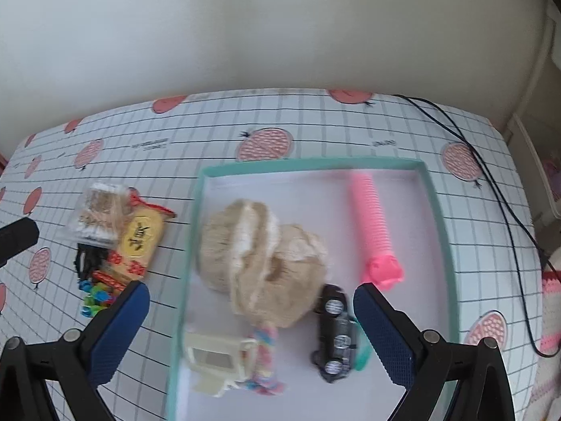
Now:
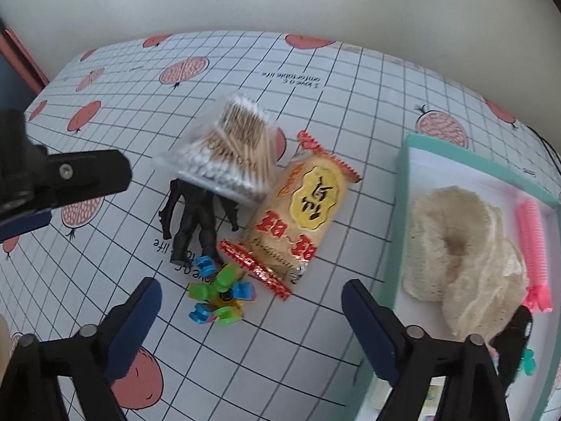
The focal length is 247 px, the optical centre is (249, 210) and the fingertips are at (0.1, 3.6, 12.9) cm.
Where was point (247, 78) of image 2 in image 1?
[123, 153]
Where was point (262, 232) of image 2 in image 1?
[110, 263]
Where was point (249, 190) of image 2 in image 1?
[108, 239]
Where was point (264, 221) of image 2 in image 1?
[110, 256]
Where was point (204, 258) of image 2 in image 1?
[85, 282]
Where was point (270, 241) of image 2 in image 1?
[115, 267]
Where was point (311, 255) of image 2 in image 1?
[142, 271]
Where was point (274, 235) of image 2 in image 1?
[116, 263]
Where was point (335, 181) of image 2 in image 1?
[151, 222]
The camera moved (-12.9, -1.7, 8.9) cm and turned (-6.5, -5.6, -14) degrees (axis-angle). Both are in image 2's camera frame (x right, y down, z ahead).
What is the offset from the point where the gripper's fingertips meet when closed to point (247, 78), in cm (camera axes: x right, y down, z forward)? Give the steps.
In image 1: (123, 153)
Lens distortion: too large to triangulate
Depth by eye ≈ 25.2 cm
Right of the camera ≈ -0.3 cm
Down from the camera ≈ -15.0 cm
Offset = (right, down, depth) - fingertips = (-0.3, -15.0, 25.2) - (0.1, 3.6, 12.9) = (-0.4, -18.6, 12.3) cm
Between the fingers? no
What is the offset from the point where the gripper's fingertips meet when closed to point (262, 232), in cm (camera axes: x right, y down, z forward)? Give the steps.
In image 1: (110, 263)
Lens distortion: too large to triangulate
Depth by eye ≈ 13.8 cm
Right of the camera = (x - centre x) × depth / focal length = (262 - 249) × 13.8 / 247 = 0.7 cm
Down from the camera = (y - centre y) × depth / focal length = (232 - 210) × 13.8 / 247 = 1.2 cm
Offset = (right, down, depth) - fingertips = (0.7, 1.2, 13.8) - (0.1, 3.6, 12.9) = (0.6, -2.4, 0.9) cm
Between the fingers? no
